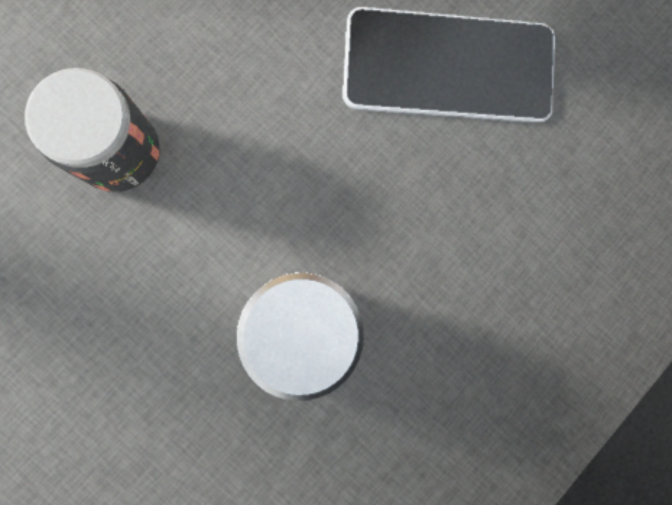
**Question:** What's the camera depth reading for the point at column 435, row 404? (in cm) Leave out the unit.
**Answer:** 55.5

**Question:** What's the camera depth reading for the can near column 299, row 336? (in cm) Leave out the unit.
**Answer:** 44.2

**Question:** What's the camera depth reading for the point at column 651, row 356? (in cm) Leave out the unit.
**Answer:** 56.7

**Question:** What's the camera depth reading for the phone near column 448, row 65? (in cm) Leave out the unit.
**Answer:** 56.1

